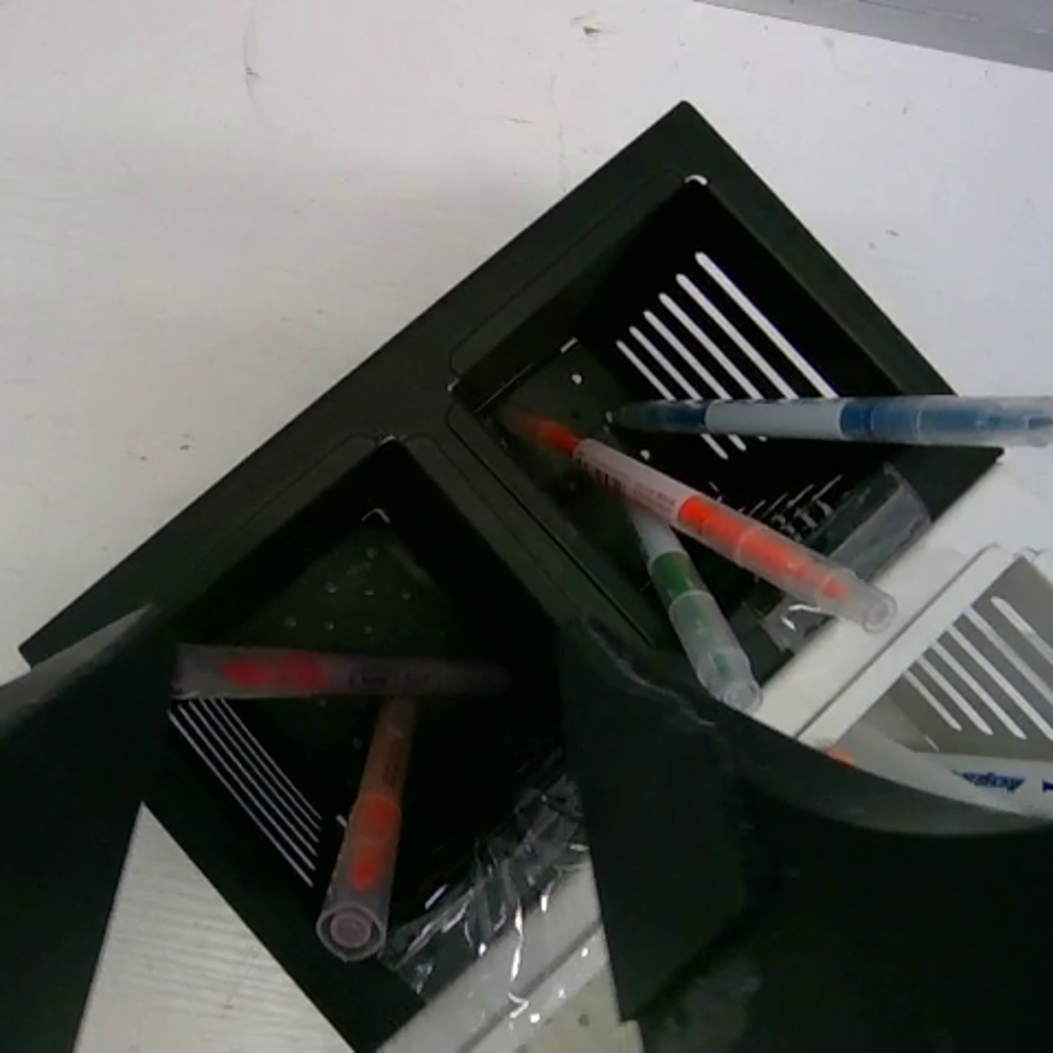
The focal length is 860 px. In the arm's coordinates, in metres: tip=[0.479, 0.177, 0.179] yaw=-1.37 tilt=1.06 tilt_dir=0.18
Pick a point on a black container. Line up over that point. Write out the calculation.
Black container: at (387, 547)
Where the gripper would land: (365, 652)
Offset right in the image ≈ 0.006 m
Offset up in the image ≈ 0.036 m
Image right, in the arm's axes = (cos(yaw), sin(yaw)) = (cos(-1.37), sin(-1.37)) = (0.199, -0.980)
Image up, in the arm's axes = (-sin(yaw), cos(yaw)) = (0.980, 0.199)
Move = offset right · image right + offset up · image up = 0.006 · (0.199, -0.980) + 0.036 · (0.980, 0.199) = (0.036, 0.001) m
Target = tip + move = (0.479, 0.177) + (0.036, 0.001) = (0.515, 0.178) m
Length of the move = √(0.036² + 0.001²) = 0.036 m
Already lined up (within 0.02 m)? 0.036 ≥ 0.02, so no
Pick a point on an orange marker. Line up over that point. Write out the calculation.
Orange marker: at (352, 922)
Where the gripper would land: (365, 652)
Offset right in the image ≈ -0.002 m
Offset up in the image ≈ -0.054 m
Image right, in the arm's axes = (cos(yaw), sin(yaw)) = (cos(-1.37), sin(-1.37)) = (0.199, -0.980)
Image up, in the arm's axes = (-sin(yaw), cos(yaw)) = (0.980, 0.199)
Move = offset right · image right + offset up · image up = -0.002 · (0.199, -0.980) + (-0.054) · (0.980, 0.199) = (-0.053, -0.009) m
Target = tip + move = (0.479, 0.177) + (-0.053, -0.009) = (0.426, 0.168) m
Length of the move = √((-0.053)² + (-0.009)²) = 0.054 m
Already lined up (within 0.02 m)? 0.054 ≥ 0.02, so no
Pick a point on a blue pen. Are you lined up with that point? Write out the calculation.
Blue pen: at (913, 417)
Where the gripper would land: (365, 652)
Offset right in the image ≈ 0.114 m
Offset up in the image ≈ 0.046 m
Image right, in the arm's axes = (cos(yaw), sin(yaw)) = (cos(-1.37), sin(-1.37)) = (0.199, -0.980)
Image up, in the arm's axes = (-sin(yaw), cos(yaw)) = (0.980, 0.199)
Move = offset right · image right + offset up · image up = 0.114 · (0.199, -0.980) + 0.046 · (0.980, 0.199) = (0.068, -0.103) m
Target = tip + move = (0.479, 0.177) + (0.068, -0.103) = (0.547, 0.074) m
Length of the move = √(0.068² + (-0.103)²) = 0.123 m
Lined up (within 0.02 m)? 0.123 ≥ 0.02, so no
